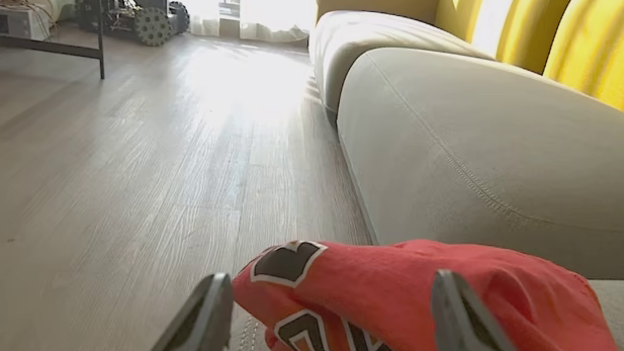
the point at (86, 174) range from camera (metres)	1.3
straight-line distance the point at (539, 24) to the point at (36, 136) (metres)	1.6
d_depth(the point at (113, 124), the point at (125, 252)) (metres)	0.7
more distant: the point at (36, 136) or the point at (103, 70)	point at (103, 70)
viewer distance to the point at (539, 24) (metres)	1.6
